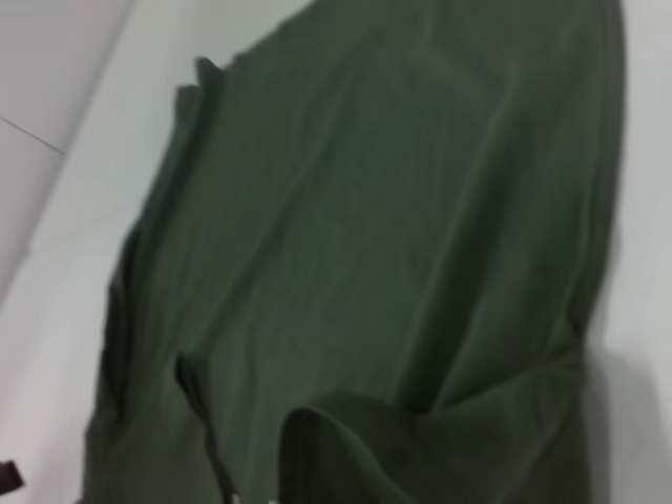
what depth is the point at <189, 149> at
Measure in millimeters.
approximately 651 millimeters
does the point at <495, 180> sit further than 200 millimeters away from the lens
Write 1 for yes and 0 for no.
1
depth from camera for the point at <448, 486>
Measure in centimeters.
approximately 24.7 centimeters
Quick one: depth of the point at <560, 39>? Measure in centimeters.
approximately 37.0 centimeters
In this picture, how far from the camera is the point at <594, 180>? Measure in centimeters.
approximately 31.1 centimeters
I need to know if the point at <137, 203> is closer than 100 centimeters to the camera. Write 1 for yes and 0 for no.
1
